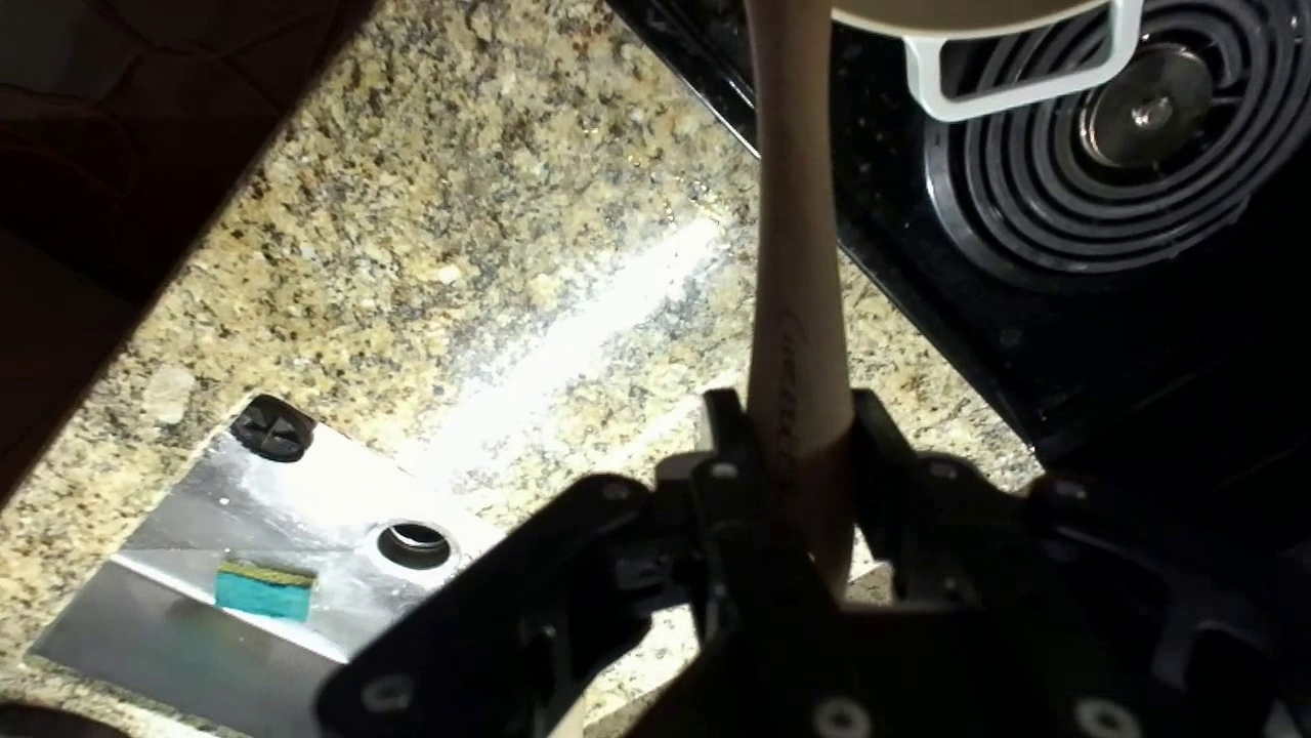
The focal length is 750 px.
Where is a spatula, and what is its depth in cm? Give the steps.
Position in the image: (797, 247)
Edge pixels: (756, 299), (842, 298)
Size in the image = √((842 - 756)² + (299 - 298)²) = 86 px
Real size ≈ 1.8 cm
Depth = focal length · real size / size in the image = 750 · 1.8 / 86 = 15.7 cm
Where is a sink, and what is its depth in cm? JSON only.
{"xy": [332, 513], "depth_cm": 88.1}
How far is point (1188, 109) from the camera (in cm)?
39.3
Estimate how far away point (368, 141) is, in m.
0.460
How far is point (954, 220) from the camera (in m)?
0.439
